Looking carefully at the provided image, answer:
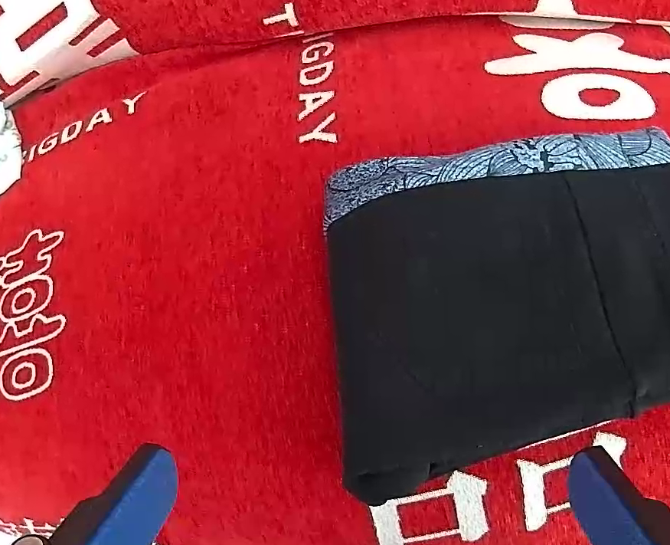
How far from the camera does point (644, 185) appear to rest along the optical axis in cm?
27.0

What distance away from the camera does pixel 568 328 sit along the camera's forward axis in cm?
25.1

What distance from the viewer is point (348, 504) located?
317 millimetres

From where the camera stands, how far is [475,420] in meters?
0.244

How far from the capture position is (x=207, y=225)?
15.82 inches

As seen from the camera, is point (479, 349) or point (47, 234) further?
point (47, 234)

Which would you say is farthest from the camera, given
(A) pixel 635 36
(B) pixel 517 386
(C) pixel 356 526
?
(A) pixel 635 36

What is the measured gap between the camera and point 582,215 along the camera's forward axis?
0.892ft

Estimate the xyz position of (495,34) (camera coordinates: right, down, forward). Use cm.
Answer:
(15.6, -24.4, 41.6)

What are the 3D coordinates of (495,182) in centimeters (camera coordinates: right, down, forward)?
(10.1, -5.8, 28.5)

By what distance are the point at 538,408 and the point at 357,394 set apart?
0.104m

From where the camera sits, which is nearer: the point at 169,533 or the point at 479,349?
the point at 479,349

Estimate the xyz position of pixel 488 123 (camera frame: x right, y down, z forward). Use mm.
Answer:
(129, -129, 377)

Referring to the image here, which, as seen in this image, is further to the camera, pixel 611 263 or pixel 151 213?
pixel 151 213

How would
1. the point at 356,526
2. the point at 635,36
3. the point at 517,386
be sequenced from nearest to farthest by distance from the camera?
1. the point at 517,386
2. the point at 356,526
3. the point at 635,36

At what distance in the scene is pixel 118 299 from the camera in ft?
1.307

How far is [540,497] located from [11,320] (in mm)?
507

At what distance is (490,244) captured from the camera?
0.275 meters

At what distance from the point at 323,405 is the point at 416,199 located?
0.159 meters

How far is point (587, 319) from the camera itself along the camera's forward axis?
0.822 feet

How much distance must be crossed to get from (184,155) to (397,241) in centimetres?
25.4

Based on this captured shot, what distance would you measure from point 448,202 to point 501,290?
0.208 ft

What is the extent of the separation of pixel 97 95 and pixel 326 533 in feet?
1.673
